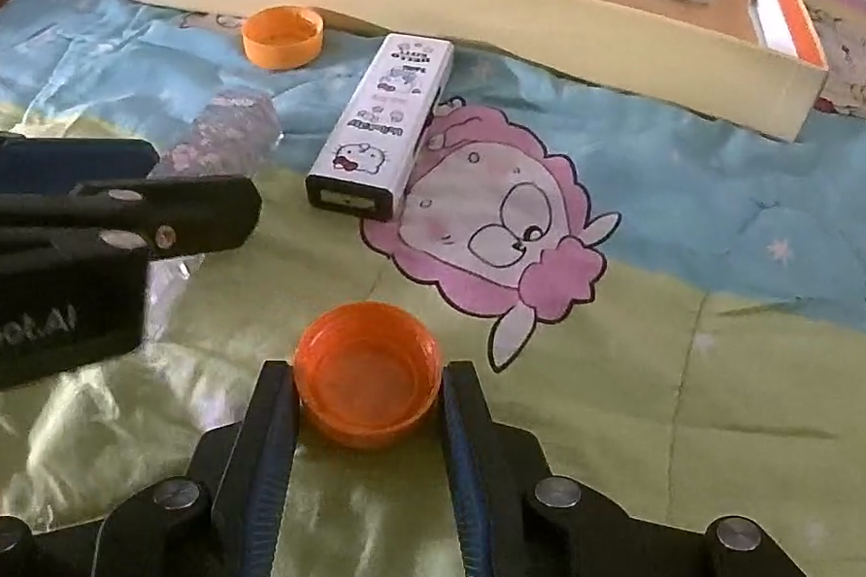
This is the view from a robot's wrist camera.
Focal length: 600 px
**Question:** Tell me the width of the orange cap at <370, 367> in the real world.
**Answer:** 3.0 cm

